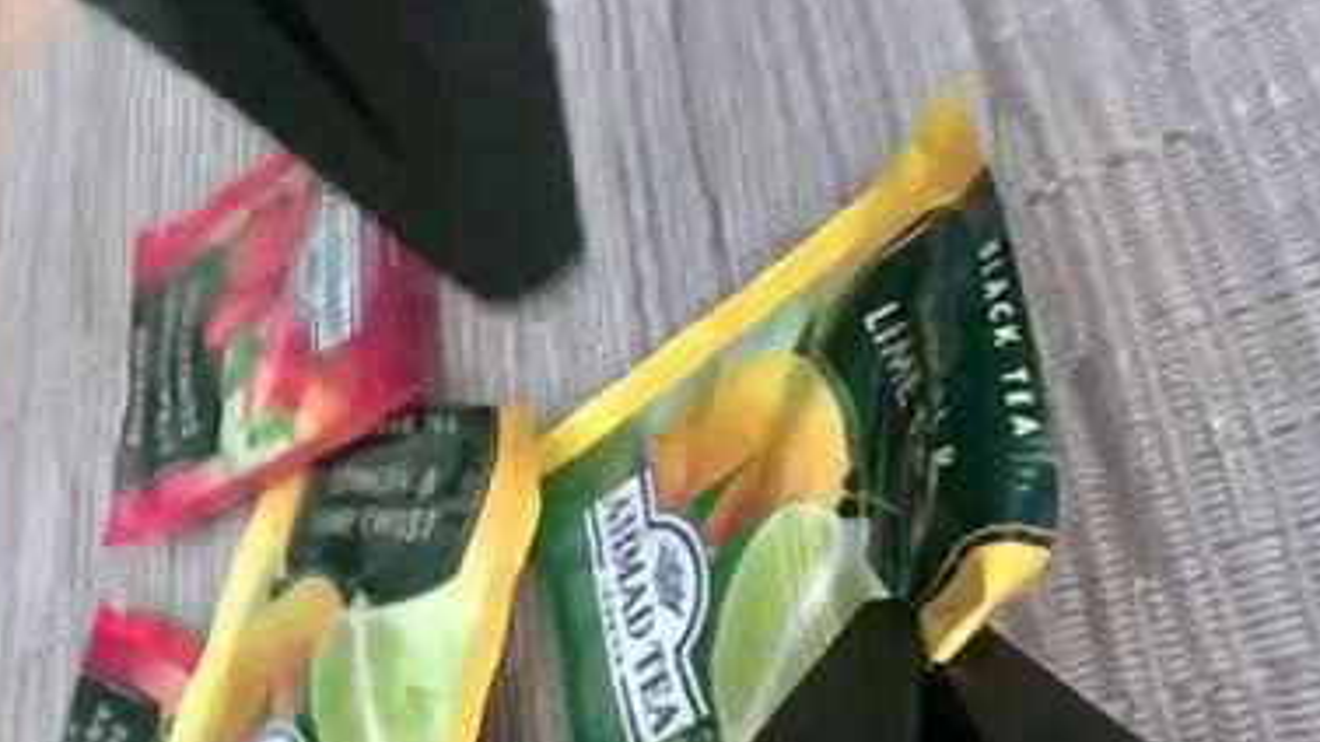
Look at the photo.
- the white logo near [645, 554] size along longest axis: 0.032 m
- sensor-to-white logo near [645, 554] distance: 0.140 m
